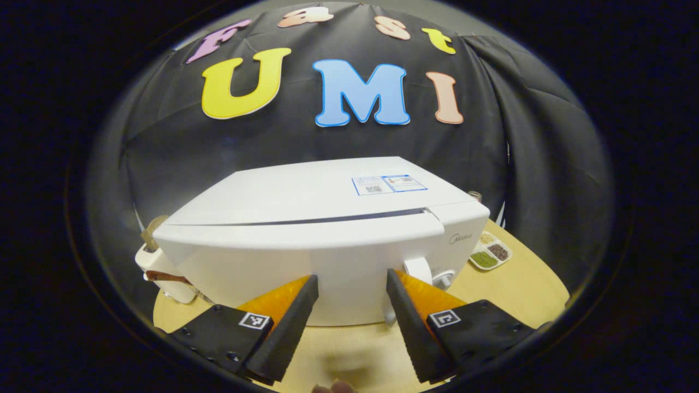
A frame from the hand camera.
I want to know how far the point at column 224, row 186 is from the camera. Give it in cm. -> approx. 25.9 cm
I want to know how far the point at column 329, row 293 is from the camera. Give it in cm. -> approx. 15.8 cm
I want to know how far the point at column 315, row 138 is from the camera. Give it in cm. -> approx. 54.5 cm
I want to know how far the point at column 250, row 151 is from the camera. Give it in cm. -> approx. 49.6 cm
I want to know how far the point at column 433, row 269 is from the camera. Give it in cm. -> approx. 17.4 cm
